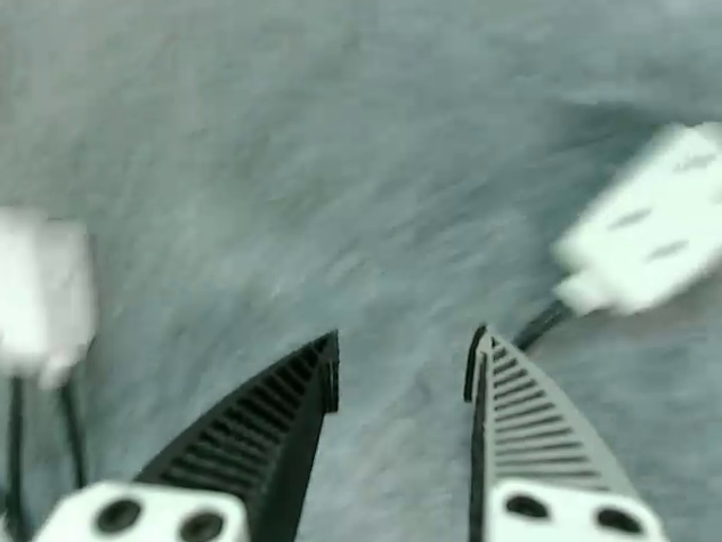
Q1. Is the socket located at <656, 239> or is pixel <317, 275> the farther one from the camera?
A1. pixel <317, 275>

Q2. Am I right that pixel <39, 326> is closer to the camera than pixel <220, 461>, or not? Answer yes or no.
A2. no

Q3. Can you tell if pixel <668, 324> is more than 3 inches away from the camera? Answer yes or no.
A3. yes

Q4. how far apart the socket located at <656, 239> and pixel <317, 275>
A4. approximately 4.1 inches

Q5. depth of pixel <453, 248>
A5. approximately 6.8 inches

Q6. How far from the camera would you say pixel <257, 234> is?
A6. approximately 7.3 inches

